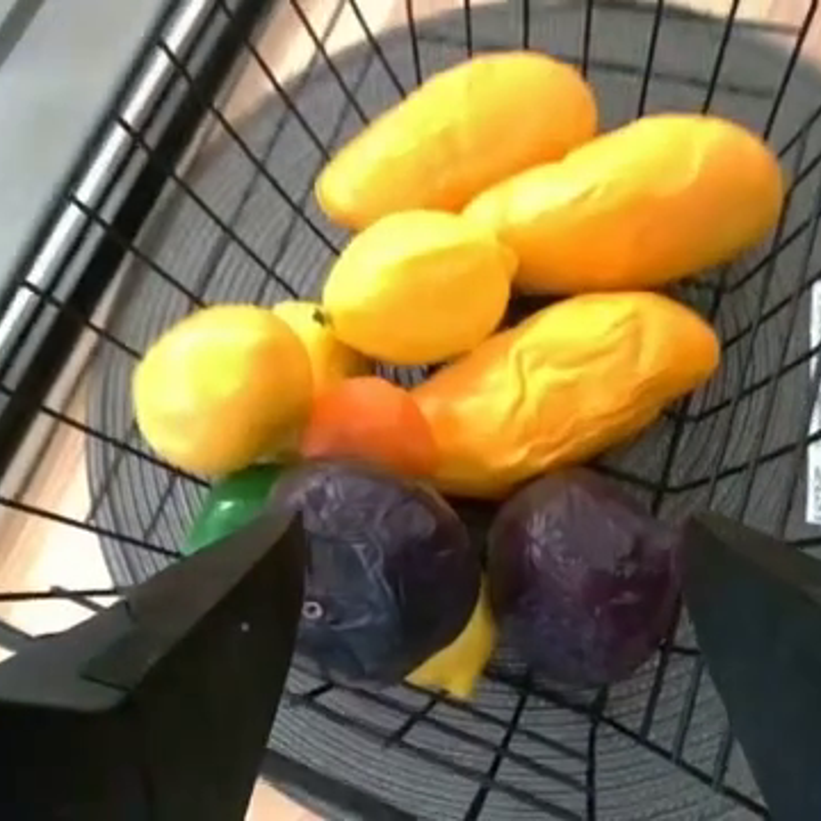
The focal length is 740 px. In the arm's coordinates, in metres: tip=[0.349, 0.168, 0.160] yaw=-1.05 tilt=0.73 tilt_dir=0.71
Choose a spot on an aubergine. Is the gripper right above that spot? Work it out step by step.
Aubergine: pixel (580, 548)
Where the gripper would land: (544, 618)
Gap right in the image ≈ 0.011 m
Gap up in the image ≈ 0.019 m
Image right, in the arm's axes = (cos(yaw), sin(yaw)) = (cos(-1.05), sin(-1.05)) = (0.498, -0.867)
Image up, in the arm's axes = (-sin(yaw), cos(yaw)) = (0.867, 0.498)
Move = gap right × image right + gap up × image up = 0.011 × (0.498, -0.867) + 0.019 × (0.867, 0.498) = (0.022, 0.000) m
New position = tip + move = (0.349, 0.168) + (0.022, 0.000) = (0.371, 0.168) m
Distance to move = √(0.022² + 0.000²) = 0.022 m
Lined up (within 0.02 m)? 0.022 ≥ 0.02, so no
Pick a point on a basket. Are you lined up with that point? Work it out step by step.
Basket: pixel (185, 226)
Where the gripper would land: (544, 618)
Gap right in the image ≈ -0.159 m
Gap up in the image ≈ 0.186 m
Image right, in the arm's axes = (cos(yaw), sin(yaw)) = (cos(-1.05), sin(-1.05)) = (0.498, -0.867)
Image up, in the arm's axes = (-sin(yaw), cos(yaw)) = (0.867, 0.498)
Move = gap right × image right + gap up × image up = -0.159 × (0.498, -0.867) + 0.186 × (0.867, 0.498) = (0.082, 0.230) m
New position = tip + move = (0.349, 0.168) + (0.082, 0.230) = (0.431, 0.398) m
Distance to move = √(0.082² + 0.230²) = 0.244 m
Lined up (within 0.02 m)? 0.244 ≥ 0.02, so no
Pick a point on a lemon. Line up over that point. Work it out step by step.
Lemon: pixel (220, 377)
Where the gripper would land: (544, 618)
Gap right in the image ≈ -0.088 m
Gap up in the image ≈ 0.066 m
Image right, in the arm's axes = (cos(yaw), sin(yaw)) = (cos(-1.05), sin(-1.05)) = (0.498, -0.867)
Image up, in the arm's axes = (-sin(yaw), cos(yaw)) = (0.867, 0.498)
Move = gap right × image right + gap up × image up = -0.088 × (0.498, -0.867) + 0.066 × (0.867, 0.498) = (0.013, 0.109) m
New position = tip + move = (0.349, 0.168) + (0.013, 0.109) = (0.362, 0.277) m
Distance to move = √(0.013² + 0.109²) = 0.110 m
Lined up to begin with (within 0.02 m)? 0.110 ≥ 0.02, so no
